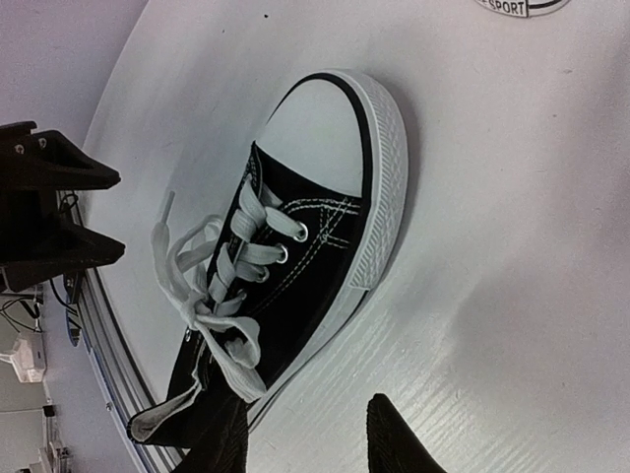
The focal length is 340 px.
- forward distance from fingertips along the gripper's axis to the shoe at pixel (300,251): 0.071 m
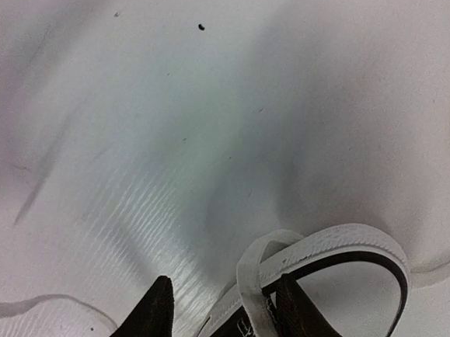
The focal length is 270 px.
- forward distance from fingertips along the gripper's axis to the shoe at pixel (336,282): 0.006 m
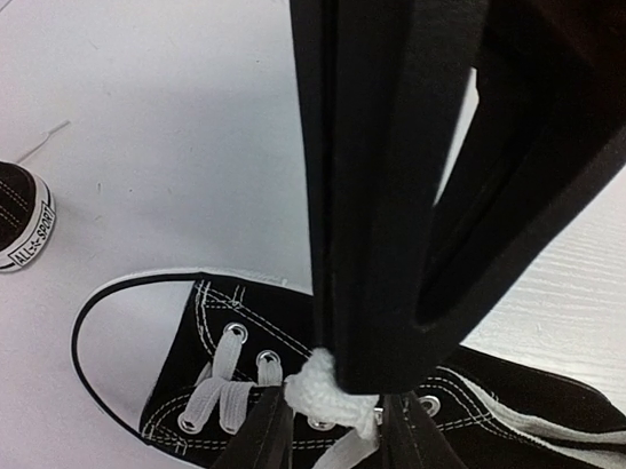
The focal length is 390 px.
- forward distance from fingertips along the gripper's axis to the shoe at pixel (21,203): 0.081 m
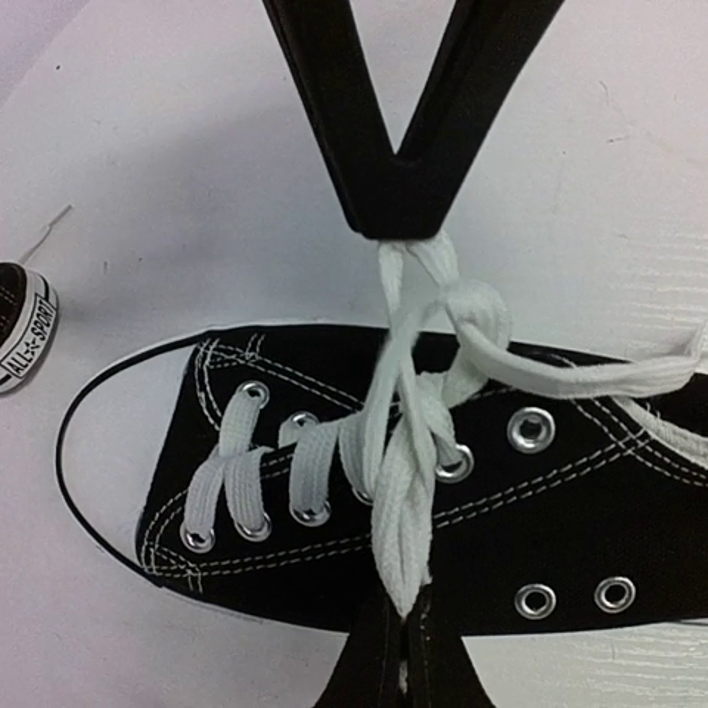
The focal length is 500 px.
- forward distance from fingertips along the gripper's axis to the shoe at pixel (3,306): 0.099 m
